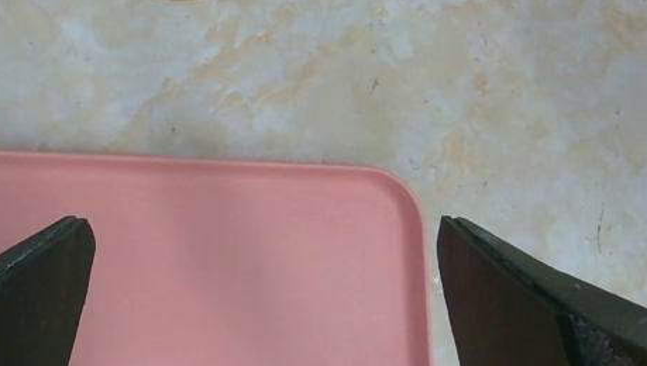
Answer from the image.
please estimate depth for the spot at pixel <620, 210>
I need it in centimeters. 40.9 centimeters.
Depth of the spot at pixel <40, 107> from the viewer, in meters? 0.290 meters.
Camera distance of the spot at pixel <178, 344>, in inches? 11.7 inches.
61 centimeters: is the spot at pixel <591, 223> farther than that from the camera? No.
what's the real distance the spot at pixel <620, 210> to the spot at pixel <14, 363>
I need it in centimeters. 39.1 centimeters.
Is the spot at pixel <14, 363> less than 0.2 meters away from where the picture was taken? Yes.
